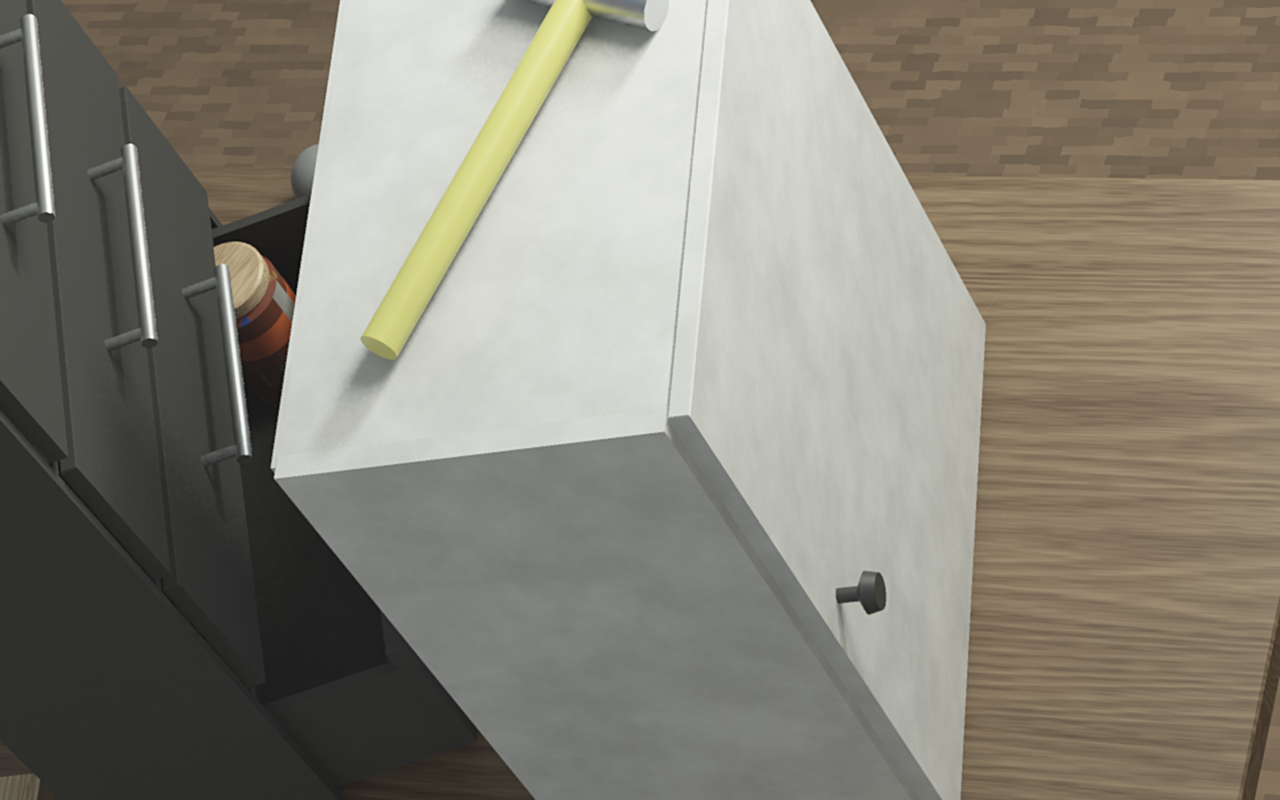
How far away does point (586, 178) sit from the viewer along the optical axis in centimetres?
273.5

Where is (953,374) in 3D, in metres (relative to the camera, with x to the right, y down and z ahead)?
(0.217, -0.018, 3.142)

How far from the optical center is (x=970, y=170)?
450.9 cm

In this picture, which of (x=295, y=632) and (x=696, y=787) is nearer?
(x=696, y=787)

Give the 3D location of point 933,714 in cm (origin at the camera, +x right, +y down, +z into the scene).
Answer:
(19.4, 20.8, 300.2)

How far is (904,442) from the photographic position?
3.012m

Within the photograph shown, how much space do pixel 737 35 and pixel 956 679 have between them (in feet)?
1.713

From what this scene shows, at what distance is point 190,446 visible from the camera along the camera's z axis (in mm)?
3107

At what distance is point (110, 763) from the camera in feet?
10.241

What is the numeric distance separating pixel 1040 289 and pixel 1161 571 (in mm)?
260

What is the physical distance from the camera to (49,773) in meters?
3.120

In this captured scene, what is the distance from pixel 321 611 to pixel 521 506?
2.055 feet

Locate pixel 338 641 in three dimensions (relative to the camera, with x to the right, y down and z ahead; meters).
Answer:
(-0.217, 0.174, 3.280)

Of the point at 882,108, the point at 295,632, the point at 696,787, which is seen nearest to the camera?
the point at 696,787

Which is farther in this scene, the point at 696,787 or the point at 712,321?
the point at 696,787

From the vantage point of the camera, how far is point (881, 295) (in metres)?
3.002

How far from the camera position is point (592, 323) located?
2.675 metres

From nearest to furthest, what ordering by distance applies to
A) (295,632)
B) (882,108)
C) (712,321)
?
(712,321)
(295,632)
(882,108)

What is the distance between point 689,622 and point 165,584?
0.389m

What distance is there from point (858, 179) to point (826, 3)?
172.7cm

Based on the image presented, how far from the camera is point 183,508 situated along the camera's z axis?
119.95 inches

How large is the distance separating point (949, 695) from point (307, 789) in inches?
18.45
